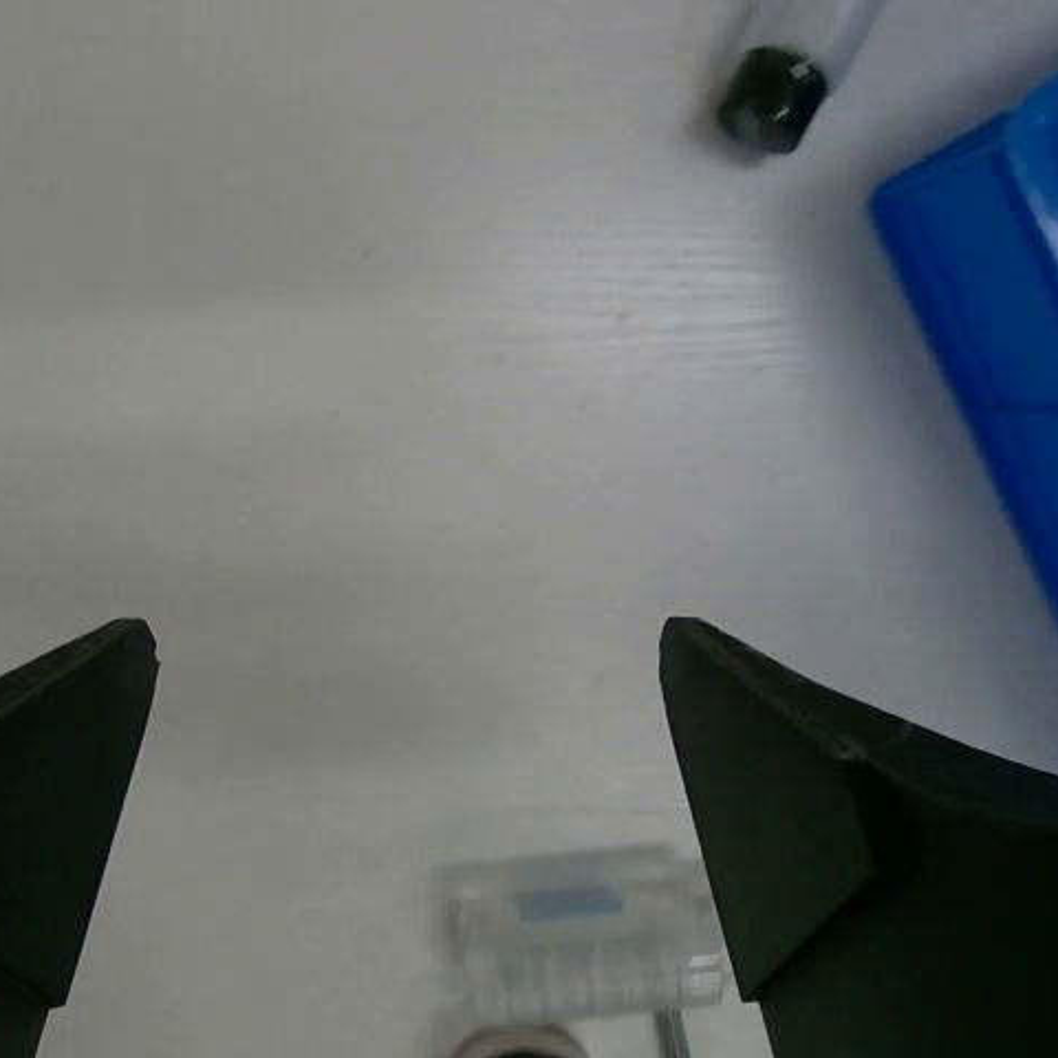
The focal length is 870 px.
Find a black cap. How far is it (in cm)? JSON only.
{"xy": [776, 89], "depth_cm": 26.0}
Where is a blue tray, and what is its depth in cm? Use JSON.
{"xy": [1008, 230], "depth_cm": 23.5}
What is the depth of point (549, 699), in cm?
32.4
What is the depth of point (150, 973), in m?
0.35
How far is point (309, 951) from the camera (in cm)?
34.4
